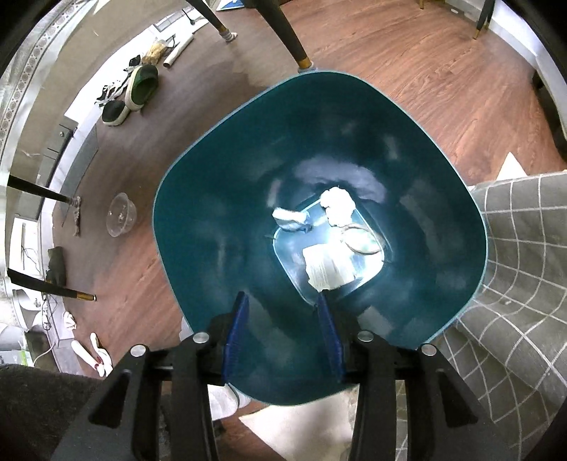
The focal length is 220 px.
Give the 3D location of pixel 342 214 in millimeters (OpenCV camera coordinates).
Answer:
(106, -44, 377)

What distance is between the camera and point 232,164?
0.705 ft

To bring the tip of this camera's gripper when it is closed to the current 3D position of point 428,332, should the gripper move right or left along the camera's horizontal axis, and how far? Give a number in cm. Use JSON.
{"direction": "right", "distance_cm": 9.6}

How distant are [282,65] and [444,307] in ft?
2.262

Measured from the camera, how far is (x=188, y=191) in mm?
195

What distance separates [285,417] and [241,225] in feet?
1.443

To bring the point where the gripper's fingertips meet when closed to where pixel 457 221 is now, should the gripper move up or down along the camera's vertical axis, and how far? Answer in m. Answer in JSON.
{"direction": "up", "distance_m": 0.051}

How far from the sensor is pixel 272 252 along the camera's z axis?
0.421 metres

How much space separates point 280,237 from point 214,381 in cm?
36.9

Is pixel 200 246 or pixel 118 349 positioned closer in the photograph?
pixel 200 246

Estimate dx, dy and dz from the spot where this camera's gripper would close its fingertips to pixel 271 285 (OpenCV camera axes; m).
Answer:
(-0.021, 0.039, 0.221)

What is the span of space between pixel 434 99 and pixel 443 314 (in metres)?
0.561

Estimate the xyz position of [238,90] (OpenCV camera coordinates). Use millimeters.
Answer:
(-132, -436, 522)

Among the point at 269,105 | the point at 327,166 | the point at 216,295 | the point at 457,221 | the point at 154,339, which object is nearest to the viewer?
the point at 457,221

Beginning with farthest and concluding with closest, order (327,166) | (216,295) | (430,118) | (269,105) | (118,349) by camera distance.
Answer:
(118,349) → (430,118) → (327,166) → (216,295) → (269,105)

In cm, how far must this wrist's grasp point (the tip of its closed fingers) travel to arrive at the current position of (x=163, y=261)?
10.5

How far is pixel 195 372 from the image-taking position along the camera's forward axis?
54mm

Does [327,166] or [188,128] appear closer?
[327,166]

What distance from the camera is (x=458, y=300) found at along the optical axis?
112 millimetres

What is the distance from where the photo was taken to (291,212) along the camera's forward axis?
0.357 m

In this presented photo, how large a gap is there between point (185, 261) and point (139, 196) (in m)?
0.559

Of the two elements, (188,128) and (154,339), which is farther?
(188,128)

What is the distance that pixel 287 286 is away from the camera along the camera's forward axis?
39.3cm

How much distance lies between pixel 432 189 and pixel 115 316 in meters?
0.883

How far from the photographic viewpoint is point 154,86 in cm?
65.5

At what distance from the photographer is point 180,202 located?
19.1 cm

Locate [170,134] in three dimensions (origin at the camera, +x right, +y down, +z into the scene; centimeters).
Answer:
(-36.4, -33.7, 57.4)
